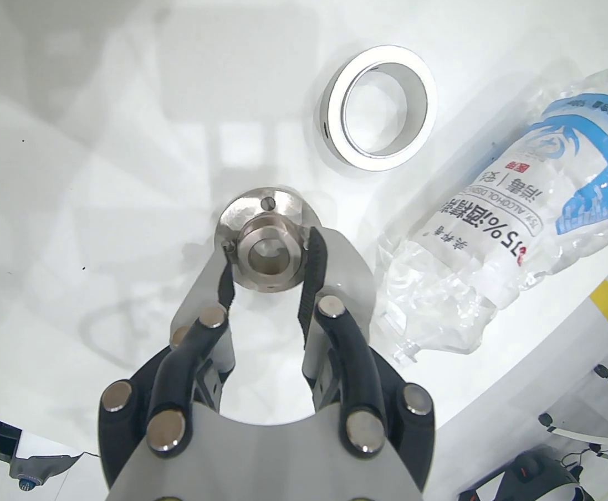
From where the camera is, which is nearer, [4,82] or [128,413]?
[128,413]

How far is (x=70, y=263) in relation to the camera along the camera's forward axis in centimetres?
13.5

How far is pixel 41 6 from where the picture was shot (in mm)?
87

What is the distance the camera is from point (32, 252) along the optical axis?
0.13m

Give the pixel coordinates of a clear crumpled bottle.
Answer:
(506, 214)

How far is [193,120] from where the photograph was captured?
0.12 meters

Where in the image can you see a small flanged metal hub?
(262, 217)

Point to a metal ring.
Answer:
(420, 109)

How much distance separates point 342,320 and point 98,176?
13.0cm

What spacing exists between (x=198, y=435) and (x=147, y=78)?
0.13 metres

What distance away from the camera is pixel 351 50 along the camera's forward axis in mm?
118

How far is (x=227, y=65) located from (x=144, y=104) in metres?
0.04

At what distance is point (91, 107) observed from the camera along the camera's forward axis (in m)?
0.11

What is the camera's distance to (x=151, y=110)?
0.11 metres

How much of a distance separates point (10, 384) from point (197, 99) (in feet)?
0.73

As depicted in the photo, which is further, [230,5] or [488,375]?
[488,375]

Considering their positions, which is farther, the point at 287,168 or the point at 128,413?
the point at 287,168

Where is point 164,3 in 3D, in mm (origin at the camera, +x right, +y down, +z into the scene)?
(-57, -101, 96)

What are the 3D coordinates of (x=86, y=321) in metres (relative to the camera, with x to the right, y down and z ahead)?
(-0.131, 0.044, 0.151)

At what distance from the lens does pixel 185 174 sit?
0.415 ft
